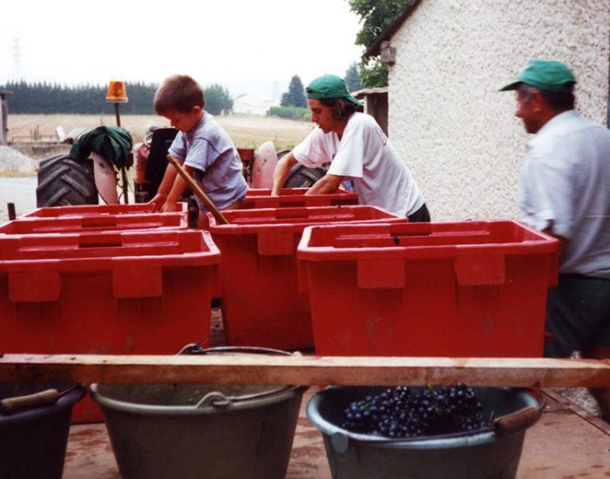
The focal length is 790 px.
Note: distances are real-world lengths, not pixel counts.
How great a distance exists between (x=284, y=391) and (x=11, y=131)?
68287 mm

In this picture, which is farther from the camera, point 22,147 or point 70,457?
point 22,147

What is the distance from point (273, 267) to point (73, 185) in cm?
343

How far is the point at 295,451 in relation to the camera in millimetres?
2768

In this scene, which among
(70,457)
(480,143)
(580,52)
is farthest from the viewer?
(480,143)

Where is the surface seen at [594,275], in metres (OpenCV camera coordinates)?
(1.11, 0.14, 3.02)

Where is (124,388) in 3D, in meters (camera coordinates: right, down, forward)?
(-0.57, 0.47, 2.49)

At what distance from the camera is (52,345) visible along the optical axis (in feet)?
9.73

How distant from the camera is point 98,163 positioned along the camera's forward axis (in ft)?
21.9

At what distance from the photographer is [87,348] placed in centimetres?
297

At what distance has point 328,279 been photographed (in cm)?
279

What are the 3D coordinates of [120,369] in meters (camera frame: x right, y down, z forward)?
(-0.51, 0.36, 2.18)

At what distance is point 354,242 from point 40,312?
1.30 m

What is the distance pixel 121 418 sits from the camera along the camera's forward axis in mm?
2162

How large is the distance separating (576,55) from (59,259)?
4.42m

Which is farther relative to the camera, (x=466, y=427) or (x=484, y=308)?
(x=484, y=308)

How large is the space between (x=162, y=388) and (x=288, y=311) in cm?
124

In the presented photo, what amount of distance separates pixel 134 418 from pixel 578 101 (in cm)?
452

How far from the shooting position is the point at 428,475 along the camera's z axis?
1.95 metres

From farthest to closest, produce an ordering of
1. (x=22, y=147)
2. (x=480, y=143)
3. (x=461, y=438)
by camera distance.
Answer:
(x=22, y=147), (x=480, y=143), (x=461, y=438)

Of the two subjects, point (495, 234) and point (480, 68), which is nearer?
point (495, 234)

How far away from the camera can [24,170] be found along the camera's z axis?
3822 centimetres

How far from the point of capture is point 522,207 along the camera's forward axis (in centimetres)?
319
